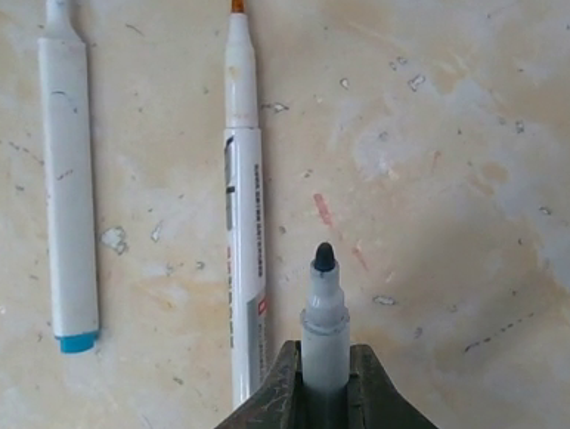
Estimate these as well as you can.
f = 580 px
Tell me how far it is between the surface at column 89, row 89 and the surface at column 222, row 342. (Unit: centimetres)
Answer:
8.4 centimetres
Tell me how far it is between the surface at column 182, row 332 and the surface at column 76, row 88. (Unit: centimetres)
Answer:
7.7 centimetres
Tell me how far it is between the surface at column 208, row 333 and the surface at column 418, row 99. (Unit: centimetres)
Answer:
9.2 centimetres
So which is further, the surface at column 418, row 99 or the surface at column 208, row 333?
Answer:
The surface at column 208, row 333
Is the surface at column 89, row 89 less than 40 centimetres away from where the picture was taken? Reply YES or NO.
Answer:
YES
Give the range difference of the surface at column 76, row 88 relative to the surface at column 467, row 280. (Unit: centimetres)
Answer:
2.5 centimetres
